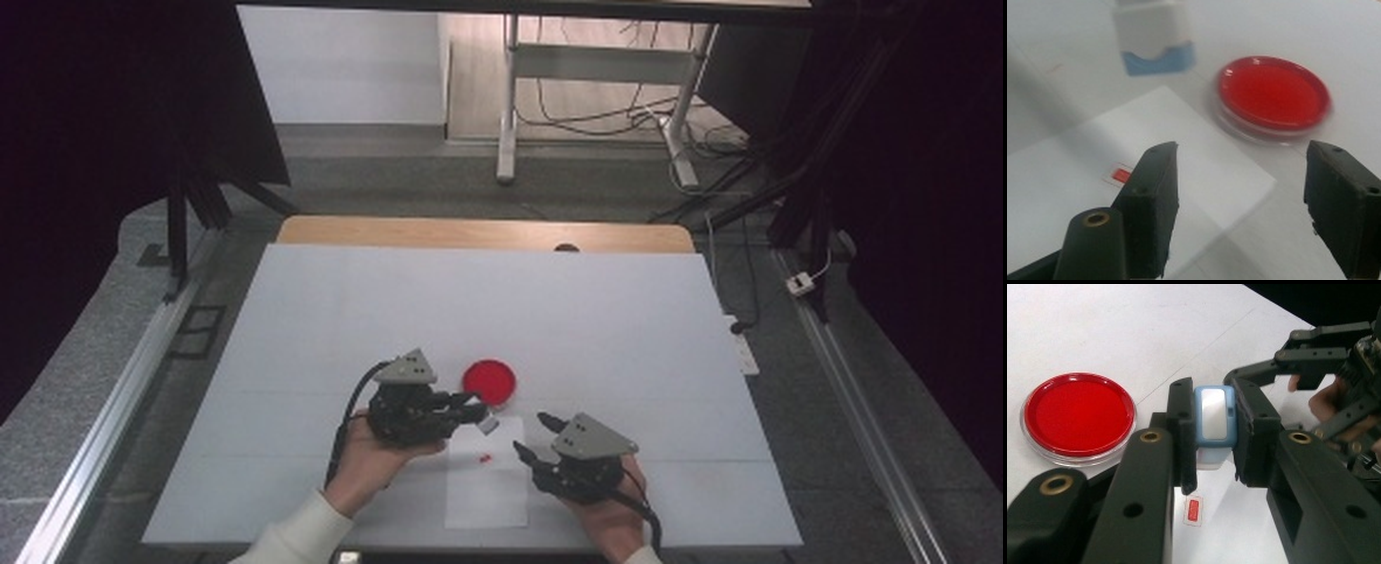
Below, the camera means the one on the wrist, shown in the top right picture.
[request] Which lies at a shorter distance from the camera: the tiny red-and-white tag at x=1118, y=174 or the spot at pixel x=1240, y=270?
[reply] spot at pixel x=1240, y=270
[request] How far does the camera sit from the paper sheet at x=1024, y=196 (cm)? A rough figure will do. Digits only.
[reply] 15
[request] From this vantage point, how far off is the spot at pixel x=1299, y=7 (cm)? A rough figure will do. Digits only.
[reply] 33
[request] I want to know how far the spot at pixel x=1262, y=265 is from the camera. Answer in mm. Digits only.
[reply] 131
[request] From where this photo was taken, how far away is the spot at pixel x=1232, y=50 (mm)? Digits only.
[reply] 255
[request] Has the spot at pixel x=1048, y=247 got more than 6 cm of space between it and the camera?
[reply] Yes.
